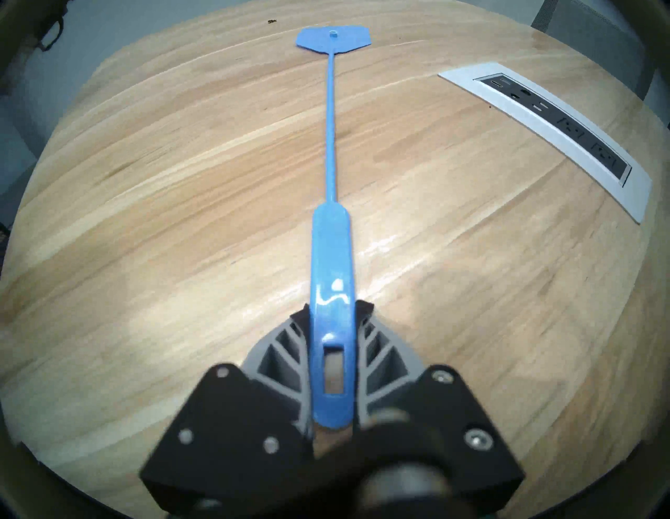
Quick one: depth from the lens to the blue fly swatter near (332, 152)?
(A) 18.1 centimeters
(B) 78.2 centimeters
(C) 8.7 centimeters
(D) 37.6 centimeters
(A) 18.1 centimeters

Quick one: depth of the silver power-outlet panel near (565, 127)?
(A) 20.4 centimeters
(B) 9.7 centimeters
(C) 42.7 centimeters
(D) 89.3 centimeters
(A) 20.4 centimeters

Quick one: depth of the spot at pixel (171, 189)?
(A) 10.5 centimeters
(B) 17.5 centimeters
(B) 17.5 centimeters

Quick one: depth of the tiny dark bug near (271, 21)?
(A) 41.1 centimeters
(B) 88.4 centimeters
(A) 41.1 centimeters

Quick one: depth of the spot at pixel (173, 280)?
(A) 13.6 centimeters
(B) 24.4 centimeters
(A) 13.6 centimeters

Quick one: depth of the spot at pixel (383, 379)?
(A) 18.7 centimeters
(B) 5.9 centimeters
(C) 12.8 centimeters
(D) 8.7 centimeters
(D) 8.7 centimeters

